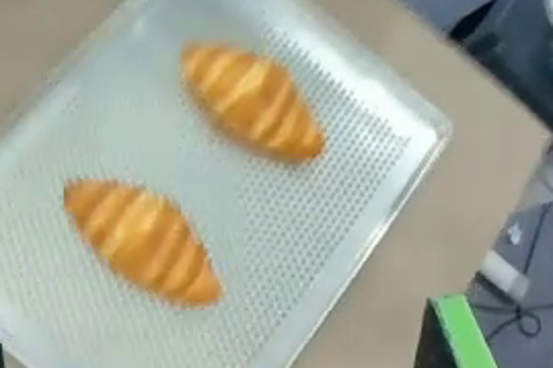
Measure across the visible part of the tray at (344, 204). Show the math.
Actual size ≈ 30.8 cm
Opposite edges: (50, 87), (326, 317)
Size in pixels = √((326 − 50)² + (317 − 87)²) = 359 px
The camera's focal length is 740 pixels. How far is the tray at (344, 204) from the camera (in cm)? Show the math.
Depth = focal length × actual size ÷ size in pixels = 740 × 30.8 ÷ 359 = 63.5 cm
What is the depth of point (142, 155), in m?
0.630
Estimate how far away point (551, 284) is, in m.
1.609
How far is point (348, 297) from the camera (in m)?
0.619
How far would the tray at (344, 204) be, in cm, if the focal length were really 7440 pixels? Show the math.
Depth = focal length × actual size ÷ size in pixels = 7440 × 30.8 ÷ 359 = 638.3 cm
